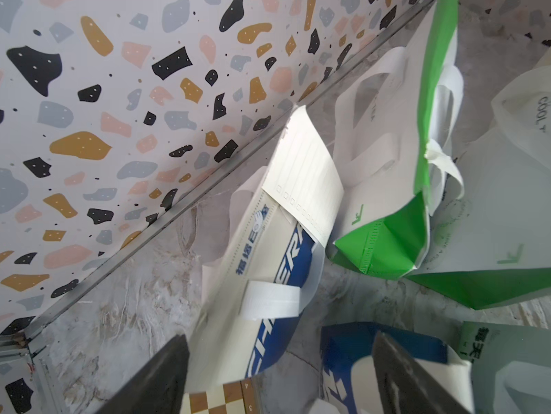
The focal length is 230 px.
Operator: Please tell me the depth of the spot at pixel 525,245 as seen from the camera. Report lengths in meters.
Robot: The spot at pixel 525,245 sits about 0.18 m away.
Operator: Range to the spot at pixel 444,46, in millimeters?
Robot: That's 204 mm.
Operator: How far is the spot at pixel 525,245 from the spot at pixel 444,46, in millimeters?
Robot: My estimate is 173 mm.
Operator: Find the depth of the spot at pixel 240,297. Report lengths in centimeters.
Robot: Its depth is about 16 cm.
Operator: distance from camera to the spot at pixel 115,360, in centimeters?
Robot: It's roughly 39 cm from the lens.
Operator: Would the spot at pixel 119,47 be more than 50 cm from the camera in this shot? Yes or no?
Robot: No
